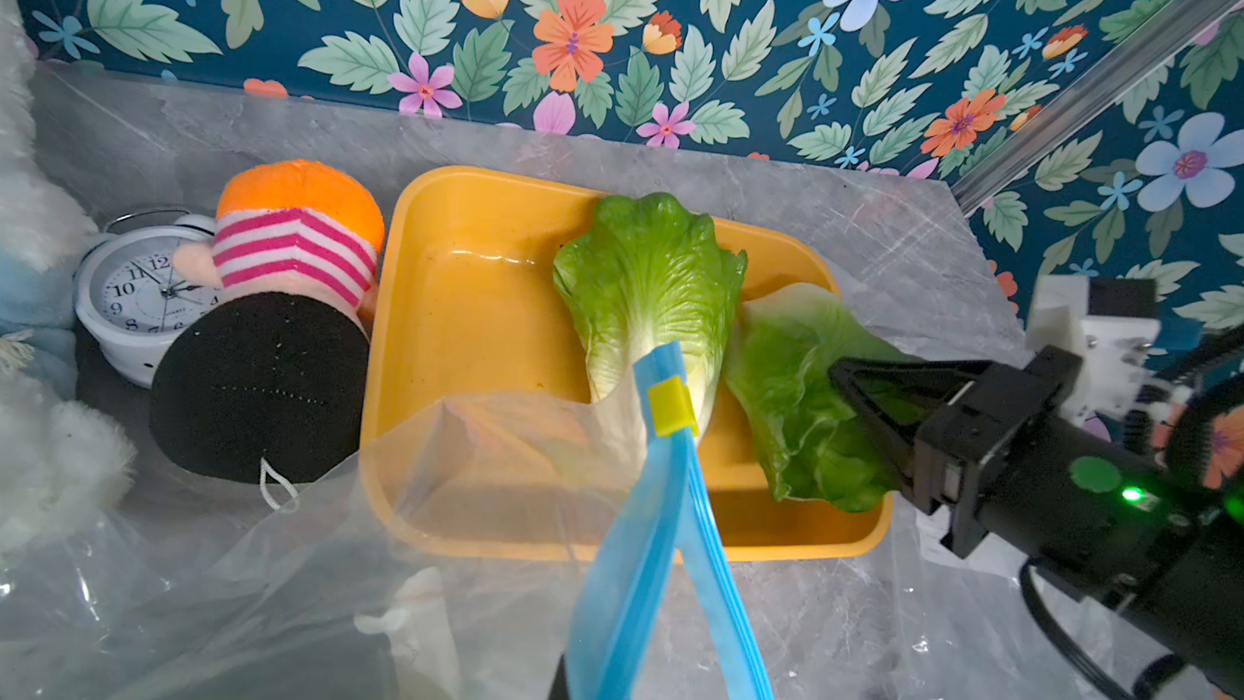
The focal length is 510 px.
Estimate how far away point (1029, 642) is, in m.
0.43
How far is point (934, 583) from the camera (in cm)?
42.5
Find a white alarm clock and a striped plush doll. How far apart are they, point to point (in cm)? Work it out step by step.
White alarm clock: pixel (130, 289), depth: about 28.8 cm
Striped plush doll: pixel (289, 244), depth: about 27.4 cm
Difference in the image plane: about 10.1 cm
Depth difference = 28.8 - 27.4 = 1.4 cm
Straight-line distance = sqrt(difference in the image plane^2 + depth difference^2) = sqrt(10.1^2 + 1.4^2) = 10.2 cm
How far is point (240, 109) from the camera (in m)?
0.40
